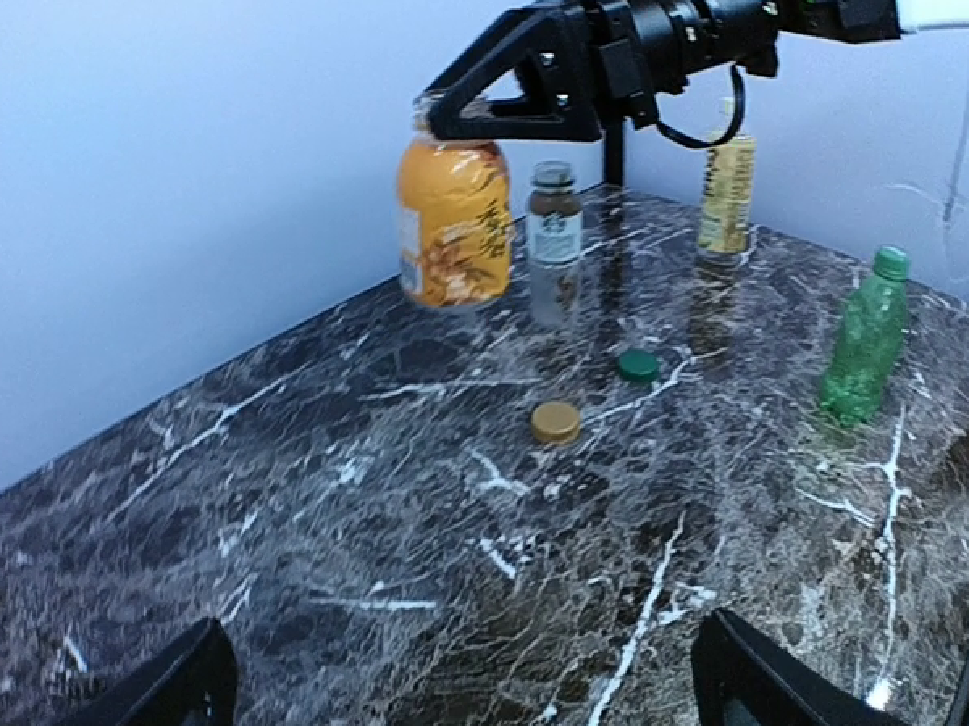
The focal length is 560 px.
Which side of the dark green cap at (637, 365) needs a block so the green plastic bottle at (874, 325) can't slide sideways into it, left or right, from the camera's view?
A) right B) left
A) right
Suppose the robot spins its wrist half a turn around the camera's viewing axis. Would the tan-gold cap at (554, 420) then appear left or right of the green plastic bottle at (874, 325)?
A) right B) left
A) right
